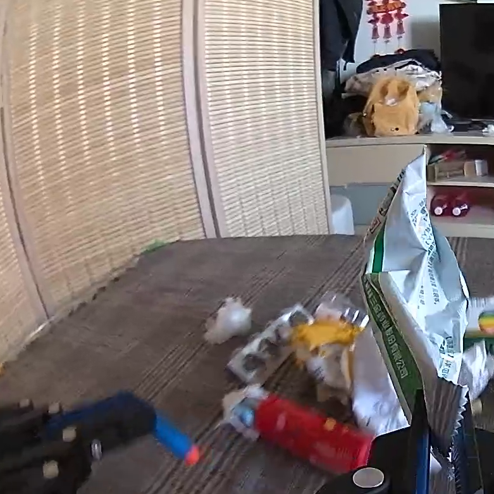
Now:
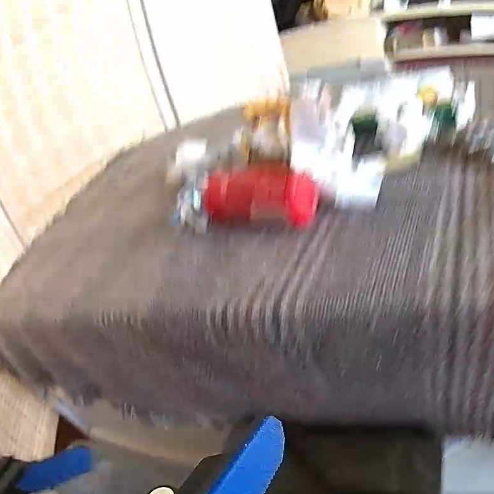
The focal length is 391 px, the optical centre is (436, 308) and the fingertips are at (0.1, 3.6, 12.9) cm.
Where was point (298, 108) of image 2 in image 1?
[362, 349]
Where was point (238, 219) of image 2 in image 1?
[294, 455]
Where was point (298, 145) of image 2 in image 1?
[362, 395]
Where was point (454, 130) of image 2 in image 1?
out of view
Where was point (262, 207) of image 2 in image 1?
[324, 462]
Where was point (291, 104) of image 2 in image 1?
[355, 340]
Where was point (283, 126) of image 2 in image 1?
[346, 365]
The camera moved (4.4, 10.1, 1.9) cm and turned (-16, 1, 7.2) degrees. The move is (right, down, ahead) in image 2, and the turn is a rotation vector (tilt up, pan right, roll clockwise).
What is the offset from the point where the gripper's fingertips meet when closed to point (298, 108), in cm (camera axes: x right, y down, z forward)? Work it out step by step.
Same point in image 1: (362, 349)
Lens distortion: too large to triangulate
Depth ≈ 23.4 cm
Right of the camera ≈ -9.6 cm
Down from the camera ≈ -13.9 cm
From the fingertips = (right, down, depth) - fingertips = (-9.6, -13.9, 23.4) - (0.1, 3.6, 12.9) = (-9.7, -17.5, 10.5) cm
Would closing now pinch that exact spot? no
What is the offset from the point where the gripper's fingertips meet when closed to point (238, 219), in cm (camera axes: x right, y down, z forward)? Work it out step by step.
Same point in image 1: (294, 455)
Lens distortion: too large to triangulate
Depth ≈ 23.7 cm
Right of the camera ≈ -13.5 cm
Down from the camera ≈ -6.1 cm
From the fingertips = (right, down, depth) - fingertips = (-13.5, -6.1, 23.7) - (0.1, 3.6, 12.9) = (-13.6, -9.7, 10.8) cm
Would closing now pinch that exact spot? no
